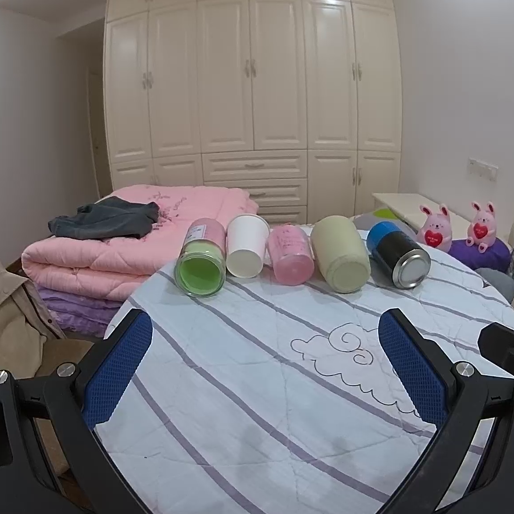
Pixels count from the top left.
1. I'm about to grab the pink cup at pixel (287, 242). How wide is it? In centimetres, please. Answer in JSON.
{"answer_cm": 5.6}
2. What distance is the pink cup at pixel (287, 242) from the camera at? In centimetres, please. Answer in JSON.
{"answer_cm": 37.7}
3. Looking at the white paper cup at pixel (248, 230), how wide is it? In centimetres, please. Answer in JSON.
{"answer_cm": 5.7}
4. The pink cup at pixel (287, 242), length end to end? In centimetres, please. Answer in JSON.
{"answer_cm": 8.9}
5. Work out how far the striped cloth is from the camera's viewpoint. In centimetres, please. Answer in JSON.
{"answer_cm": 20.5}
